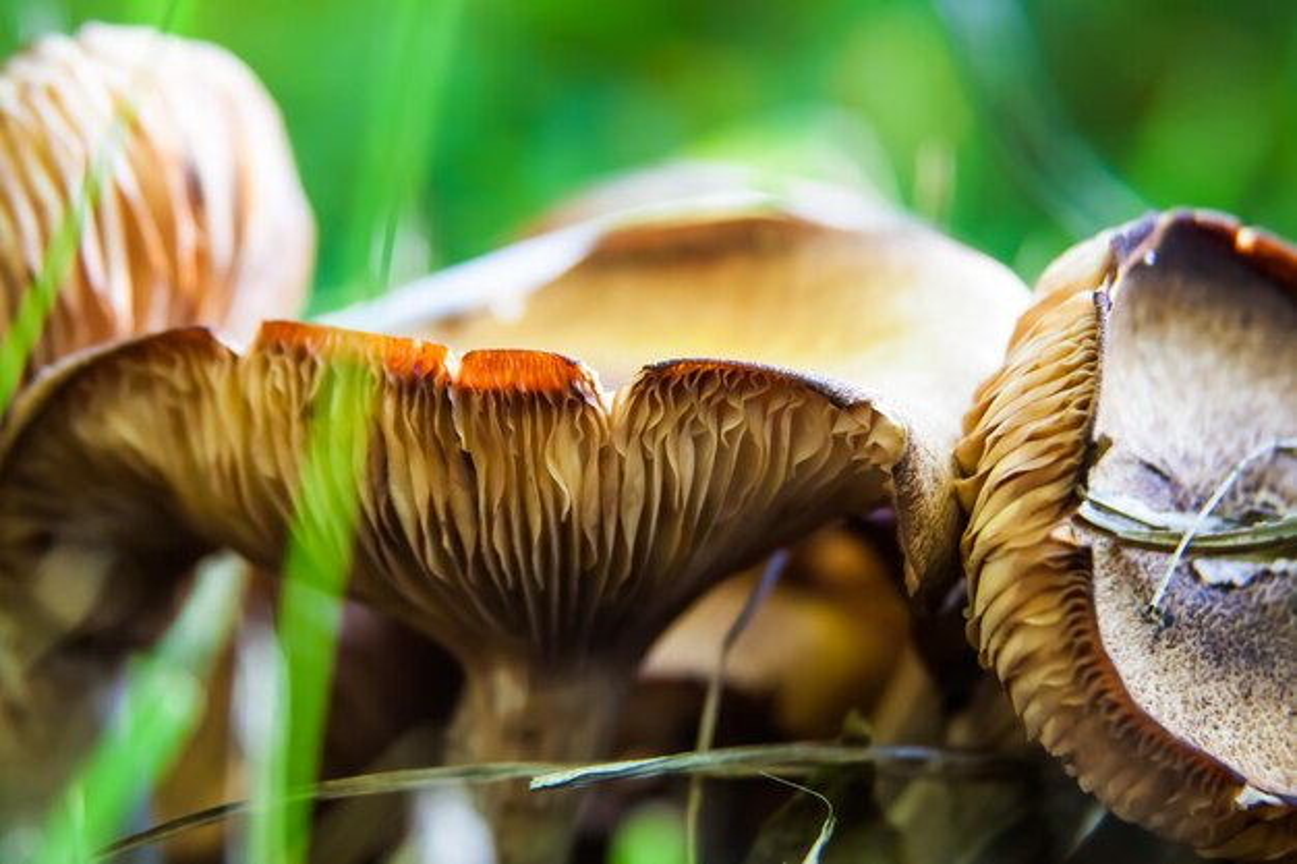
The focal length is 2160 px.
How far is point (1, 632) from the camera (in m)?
0.197
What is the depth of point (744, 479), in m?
0.178
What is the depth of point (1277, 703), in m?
0.173
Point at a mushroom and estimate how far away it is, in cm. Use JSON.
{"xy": [755, 311], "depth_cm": 21.1}
